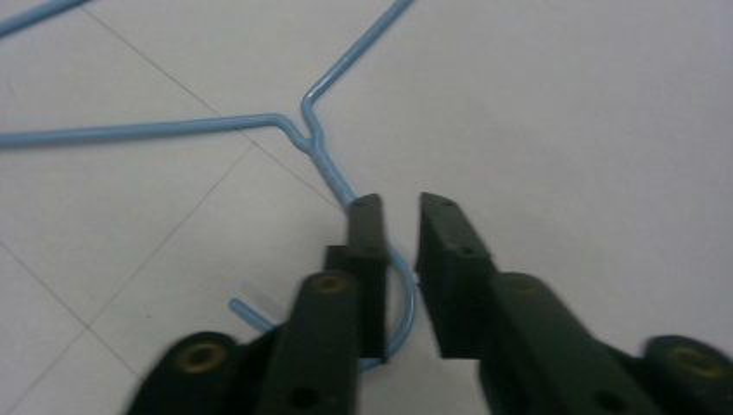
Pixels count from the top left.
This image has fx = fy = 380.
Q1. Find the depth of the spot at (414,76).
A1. Maybe 15.7 cm.

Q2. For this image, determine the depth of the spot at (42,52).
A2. Around 16.2 cm.

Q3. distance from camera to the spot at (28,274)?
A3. Looks like 14.2 cm.

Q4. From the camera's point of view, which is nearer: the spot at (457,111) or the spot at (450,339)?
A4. The spot at (450,339), I think.

